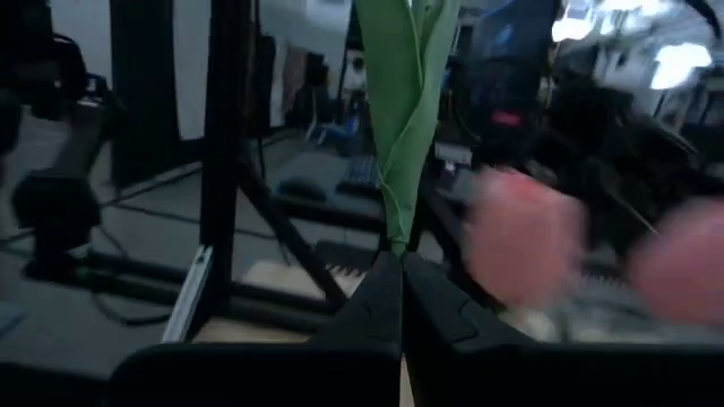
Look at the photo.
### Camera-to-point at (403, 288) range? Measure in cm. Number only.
8.2

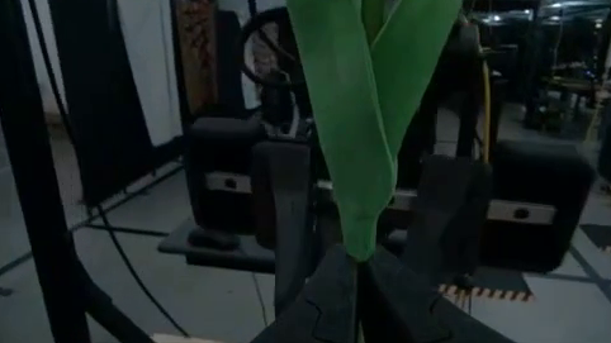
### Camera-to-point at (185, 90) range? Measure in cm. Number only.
421.2

